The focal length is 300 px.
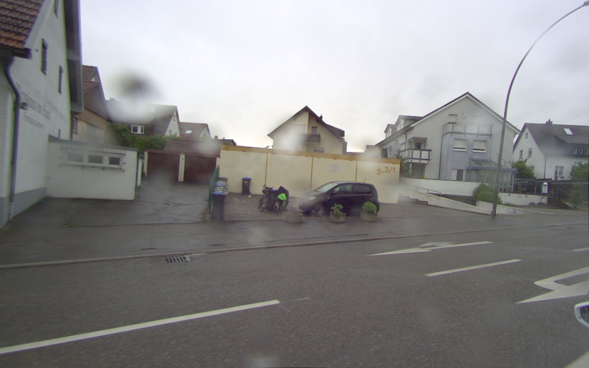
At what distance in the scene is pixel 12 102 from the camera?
792 cm

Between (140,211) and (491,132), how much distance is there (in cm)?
3359

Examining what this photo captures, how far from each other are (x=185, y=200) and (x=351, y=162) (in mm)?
10922

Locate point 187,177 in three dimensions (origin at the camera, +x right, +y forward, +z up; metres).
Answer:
(-9.09, 25.15, 0.69)

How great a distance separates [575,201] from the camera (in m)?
26.1

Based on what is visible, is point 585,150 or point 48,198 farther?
point 585,150

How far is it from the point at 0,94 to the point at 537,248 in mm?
14189

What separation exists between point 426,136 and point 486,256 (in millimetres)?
27370

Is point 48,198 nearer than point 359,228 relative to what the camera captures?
No

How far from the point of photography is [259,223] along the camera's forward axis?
9.97m

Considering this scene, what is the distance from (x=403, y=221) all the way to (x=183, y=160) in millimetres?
19100

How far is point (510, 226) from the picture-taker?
506 inches

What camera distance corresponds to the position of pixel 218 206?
34.1 ft

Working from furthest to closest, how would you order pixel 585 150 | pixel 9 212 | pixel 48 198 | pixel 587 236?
pixel 585 150 > pixel 48 198 > pixel 587 236 > pixel 9 212

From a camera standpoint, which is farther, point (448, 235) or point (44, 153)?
point (44, 153)

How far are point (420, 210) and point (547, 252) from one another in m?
8.69

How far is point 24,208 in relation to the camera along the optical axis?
9.33 metres

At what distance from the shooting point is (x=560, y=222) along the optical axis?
14769mm

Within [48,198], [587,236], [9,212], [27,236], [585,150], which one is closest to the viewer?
[27,236]

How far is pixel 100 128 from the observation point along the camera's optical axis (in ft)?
68.7

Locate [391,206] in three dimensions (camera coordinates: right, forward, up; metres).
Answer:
(5.46, 17.30, -1.10)

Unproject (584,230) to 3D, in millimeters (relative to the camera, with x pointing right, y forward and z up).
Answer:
(11504, 12073, -1699)

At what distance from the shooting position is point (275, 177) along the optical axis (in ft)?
64.9
